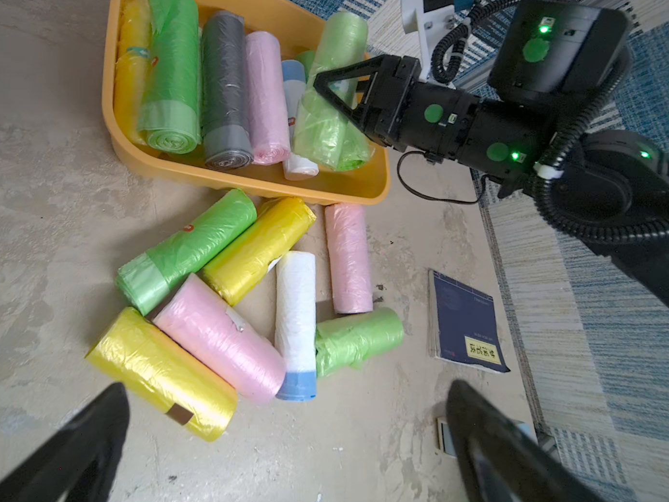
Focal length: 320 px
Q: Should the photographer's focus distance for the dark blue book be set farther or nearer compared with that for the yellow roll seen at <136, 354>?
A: farther
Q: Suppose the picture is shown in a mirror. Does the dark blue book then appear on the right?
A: no
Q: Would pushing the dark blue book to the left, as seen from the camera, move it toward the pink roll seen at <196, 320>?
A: yes
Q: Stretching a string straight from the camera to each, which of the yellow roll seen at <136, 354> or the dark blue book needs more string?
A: the dark blue book
